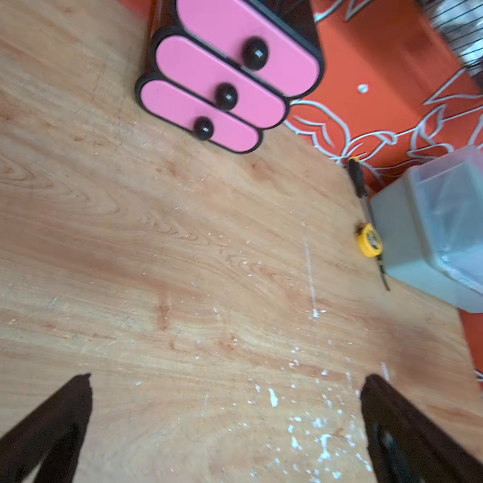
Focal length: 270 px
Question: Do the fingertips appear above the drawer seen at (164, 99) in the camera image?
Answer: No.

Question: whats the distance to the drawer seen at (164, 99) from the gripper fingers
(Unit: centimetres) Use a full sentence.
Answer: The drawer seen at (164, 99) is located 34.6 cm from the end effector's fingertips.

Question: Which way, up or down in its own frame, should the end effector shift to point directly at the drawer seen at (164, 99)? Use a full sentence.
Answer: For pointing at the drawer seen at (164, 99), the required vertical shift in the end effector's frame is up.

